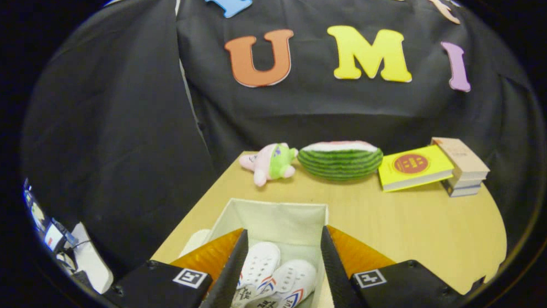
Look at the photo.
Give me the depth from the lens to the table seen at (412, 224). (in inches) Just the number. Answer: 13.3
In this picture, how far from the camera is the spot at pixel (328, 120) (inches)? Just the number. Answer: 28.6
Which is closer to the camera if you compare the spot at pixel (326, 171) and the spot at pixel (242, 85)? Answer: spot at pixel (326, 171)
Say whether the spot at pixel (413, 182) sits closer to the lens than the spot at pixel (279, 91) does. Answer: Yep.
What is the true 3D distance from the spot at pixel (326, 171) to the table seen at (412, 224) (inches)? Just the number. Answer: 13.4
